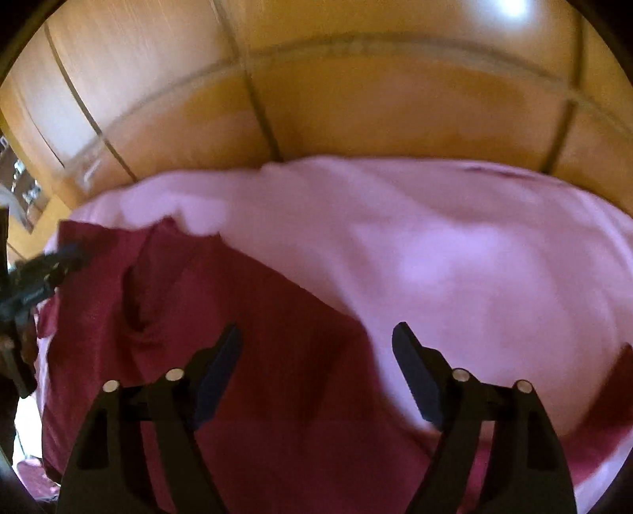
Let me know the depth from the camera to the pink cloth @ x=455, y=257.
About 16.9 centimeters.
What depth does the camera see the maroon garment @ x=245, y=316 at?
About 17.4 centimeters.
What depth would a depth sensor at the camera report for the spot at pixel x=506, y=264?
About 15.4 centimeters.
